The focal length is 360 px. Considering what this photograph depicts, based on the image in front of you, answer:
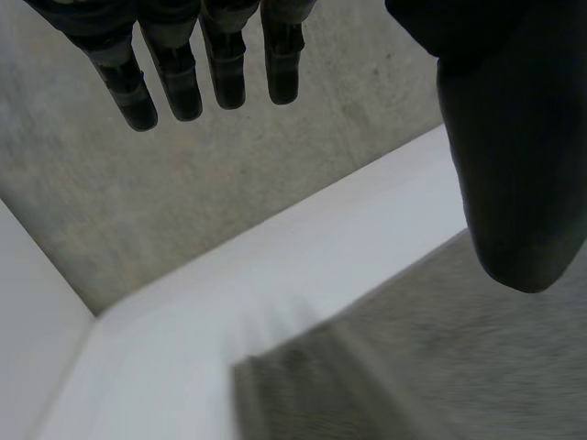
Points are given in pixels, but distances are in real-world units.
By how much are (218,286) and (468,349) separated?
350 mm

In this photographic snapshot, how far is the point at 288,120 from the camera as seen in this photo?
651 mm

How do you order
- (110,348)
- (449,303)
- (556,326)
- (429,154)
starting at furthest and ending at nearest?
(429,154), (110,348), (449,303), (556,326)

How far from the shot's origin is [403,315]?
0.866 feet

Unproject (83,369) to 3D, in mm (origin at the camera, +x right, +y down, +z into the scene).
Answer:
(-262, 183, 444)

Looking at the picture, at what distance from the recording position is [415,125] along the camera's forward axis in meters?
0.718

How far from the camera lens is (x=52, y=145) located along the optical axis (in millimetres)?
561

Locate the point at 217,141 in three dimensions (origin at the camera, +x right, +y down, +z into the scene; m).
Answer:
(-0.133, -0.142, 0.626)

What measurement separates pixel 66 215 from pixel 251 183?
0.312m

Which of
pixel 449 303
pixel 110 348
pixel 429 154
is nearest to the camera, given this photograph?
pixel 449 303

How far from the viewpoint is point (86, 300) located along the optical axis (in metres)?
0.623

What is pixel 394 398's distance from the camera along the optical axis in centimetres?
20.2

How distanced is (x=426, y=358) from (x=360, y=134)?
1.776 feet

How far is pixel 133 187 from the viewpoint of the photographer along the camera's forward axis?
60.7 centimetres

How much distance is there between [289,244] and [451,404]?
13.93 inches

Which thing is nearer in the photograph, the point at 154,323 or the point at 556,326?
the point at 556,326

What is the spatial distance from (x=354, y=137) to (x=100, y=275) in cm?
52.5

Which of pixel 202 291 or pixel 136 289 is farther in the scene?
pixel 136 289

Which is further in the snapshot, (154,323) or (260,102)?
(260,102)

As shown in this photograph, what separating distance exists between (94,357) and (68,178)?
29.4 centimetres

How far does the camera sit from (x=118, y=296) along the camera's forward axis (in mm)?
639

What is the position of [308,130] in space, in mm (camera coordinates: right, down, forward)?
(26, -171, 664)

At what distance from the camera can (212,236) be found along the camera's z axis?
661 mm
